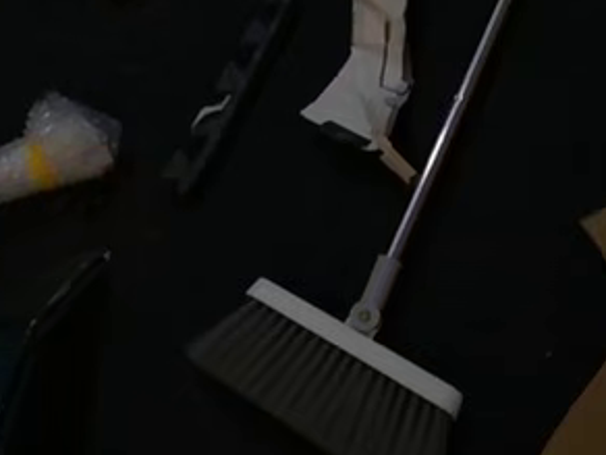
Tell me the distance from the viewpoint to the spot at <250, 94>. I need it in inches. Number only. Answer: 29.4
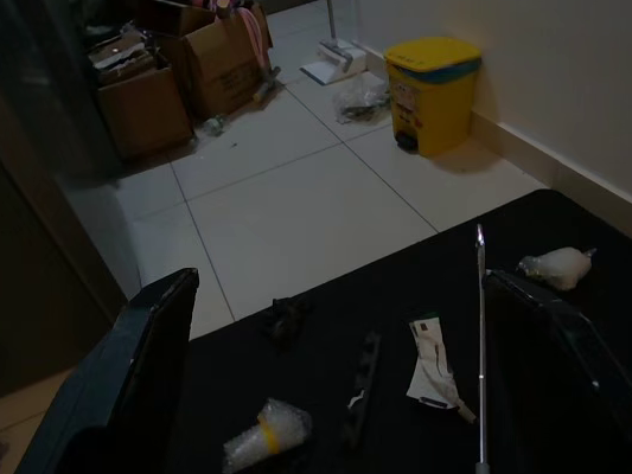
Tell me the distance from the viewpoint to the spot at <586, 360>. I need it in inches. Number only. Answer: 2.9
